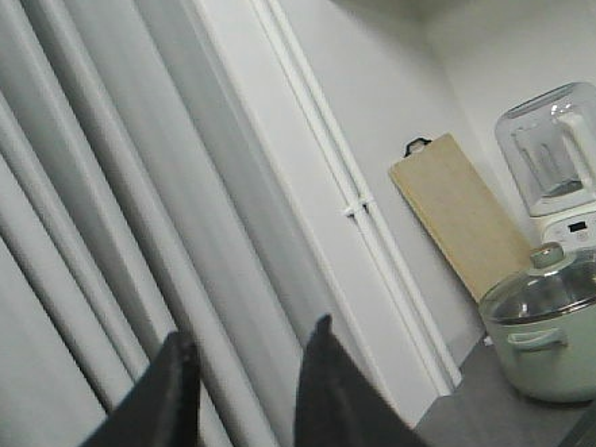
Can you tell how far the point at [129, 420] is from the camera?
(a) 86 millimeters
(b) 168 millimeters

a

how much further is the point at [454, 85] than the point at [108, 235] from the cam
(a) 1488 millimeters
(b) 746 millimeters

b

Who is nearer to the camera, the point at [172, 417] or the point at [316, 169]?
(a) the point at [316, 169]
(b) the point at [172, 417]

b

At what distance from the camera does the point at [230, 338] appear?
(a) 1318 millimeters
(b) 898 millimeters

b

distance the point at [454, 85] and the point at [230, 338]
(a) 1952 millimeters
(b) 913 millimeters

b

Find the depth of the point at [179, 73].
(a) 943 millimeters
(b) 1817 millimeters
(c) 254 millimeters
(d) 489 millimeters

a

